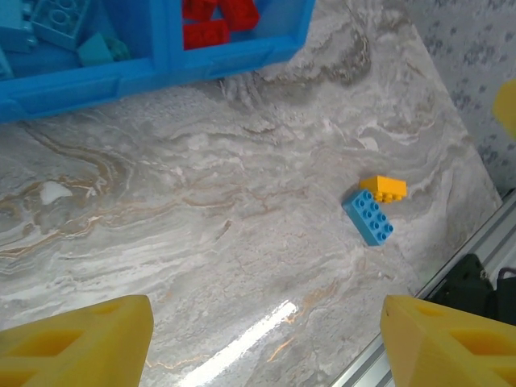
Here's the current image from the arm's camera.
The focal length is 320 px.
Would the blue brick near (17, 34) be in the half of this photo touching the neighbouring image if the neighbour went on the right? Answer in JSON. Answer: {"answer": "no"}
Using a depth slice that isolates whichever of the yellow lego near (388, 189) and the blue brick near (17, 34) is nearer, would the slice contain the blue brick near (17, 34)? Answer in JSON. Answer: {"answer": "yes"}
Trading the positions of the yellow lego near (388, 189) and the blue brick near (17, 34), which of them, the blue brick near (17, 34) or the yellow lego near (388, 189), moves to the left? Answer in JSON. Answer: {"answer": "the yellow lego"}
In a top-to-bottom list of what's in the photo, would the blue brick near (17, 34) be placed ahead of the yellow lego near (388, 189)? Answer in JSON. Answer: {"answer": "yes"}
Zoomed in at the bottom of this image and scrolling up, which of the blue brick near (17, 34) or the yellow lego near (388, 189) comes into view first? Answer in JSON. Answer: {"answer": "the yellow lego"}
